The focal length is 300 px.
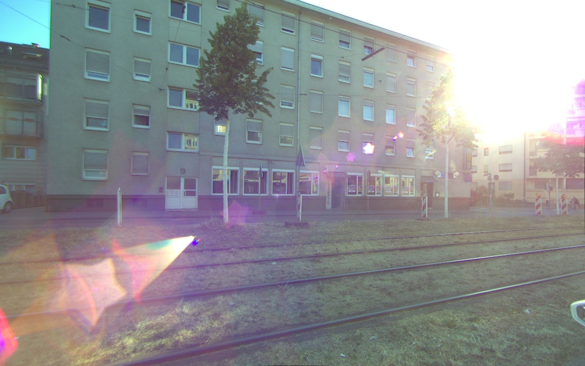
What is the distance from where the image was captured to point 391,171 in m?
26.9

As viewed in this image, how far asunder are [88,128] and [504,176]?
2149 inches

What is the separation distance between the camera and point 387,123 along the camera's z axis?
2656 centimetres

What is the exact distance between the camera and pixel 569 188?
42.2 metres

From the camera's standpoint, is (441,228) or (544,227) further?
(544,227)

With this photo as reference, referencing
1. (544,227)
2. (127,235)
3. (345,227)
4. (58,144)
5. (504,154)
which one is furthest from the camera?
(504,154)

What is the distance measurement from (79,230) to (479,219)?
53.3ft

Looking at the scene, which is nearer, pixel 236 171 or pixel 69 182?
pixel 69 182

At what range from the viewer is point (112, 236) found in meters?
7.55

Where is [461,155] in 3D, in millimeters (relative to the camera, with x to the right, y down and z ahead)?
(17328, -2996, 31110)

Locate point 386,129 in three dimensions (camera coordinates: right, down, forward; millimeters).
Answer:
(8163, -4709, 26613)

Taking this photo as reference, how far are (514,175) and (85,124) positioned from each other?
54735 mm

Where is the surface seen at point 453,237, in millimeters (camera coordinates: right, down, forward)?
(4945, 1550, 9324)

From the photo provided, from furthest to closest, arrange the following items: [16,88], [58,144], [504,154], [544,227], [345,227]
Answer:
[504,154] > [16,88] > [58,144] > [544,227] > [345,227]

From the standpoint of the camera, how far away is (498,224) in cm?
1301

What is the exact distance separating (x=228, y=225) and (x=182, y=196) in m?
10.8

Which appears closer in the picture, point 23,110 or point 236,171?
point 236,171

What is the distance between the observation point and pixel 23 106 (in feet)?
88.1

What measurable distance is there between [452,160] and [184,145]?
25.6m

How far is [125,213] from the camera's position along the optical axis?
15278 millimetres

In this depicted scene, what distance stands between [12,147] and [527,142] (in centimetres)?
6379

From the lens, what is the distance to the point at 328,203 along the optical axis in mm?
24114

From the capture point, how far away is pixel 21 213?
14.0m
